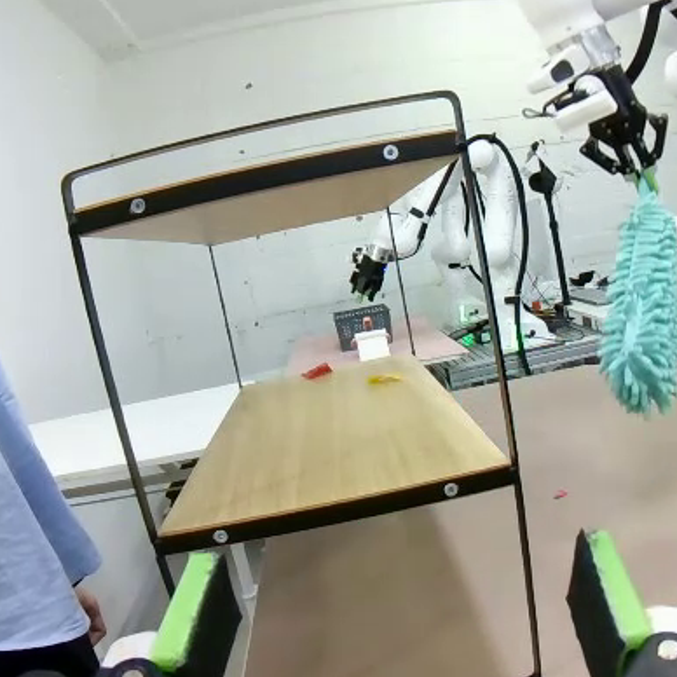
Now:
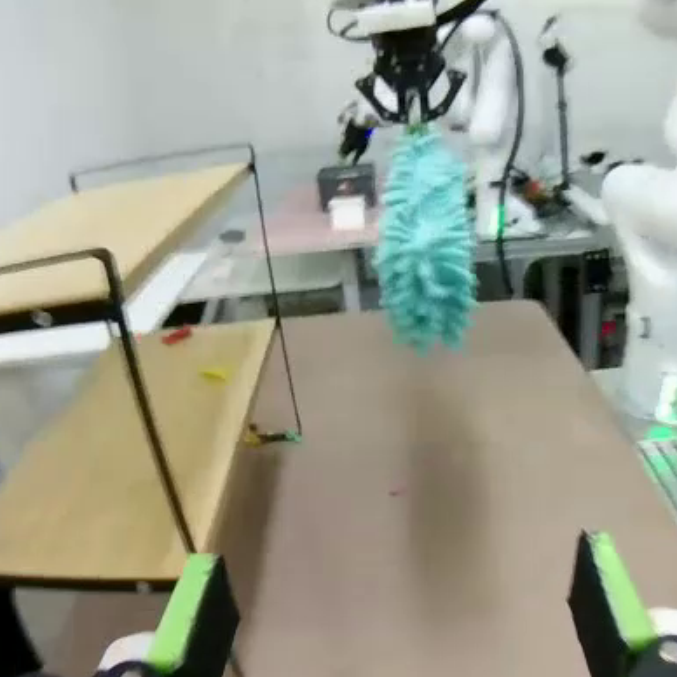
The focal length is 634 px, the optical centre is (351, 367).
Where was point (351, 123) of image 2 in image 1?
[365, 258]
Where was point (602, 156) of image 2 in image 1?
[591, 275]
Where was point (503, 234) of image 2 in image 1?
[524, 346]
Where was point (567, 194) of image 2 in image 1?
[570, 309]
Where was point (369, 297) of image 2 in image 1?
hidden
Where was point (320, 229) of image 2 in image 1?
[346, 363]
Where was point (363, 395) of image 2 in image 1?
hidden
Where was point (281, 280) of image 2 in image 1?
hidden
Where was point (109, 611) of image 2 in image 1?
[297, 637]
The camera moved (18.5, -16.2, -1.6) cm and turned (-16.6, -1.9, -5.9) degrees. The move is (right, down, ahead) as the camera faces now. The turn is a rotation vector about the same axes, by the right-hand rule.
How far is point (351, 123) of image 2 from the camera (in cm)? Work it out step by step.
Same point in image 1: (365, 258)
Lens distortion: too large to triangulate
Depth by eye: about 205.9 cm
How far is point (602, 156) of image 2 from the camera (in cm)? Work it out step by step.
Same point in image 1: (591, 275)
Lens distortion: too large to triangulate
Depth by eye: about 284.5 cm
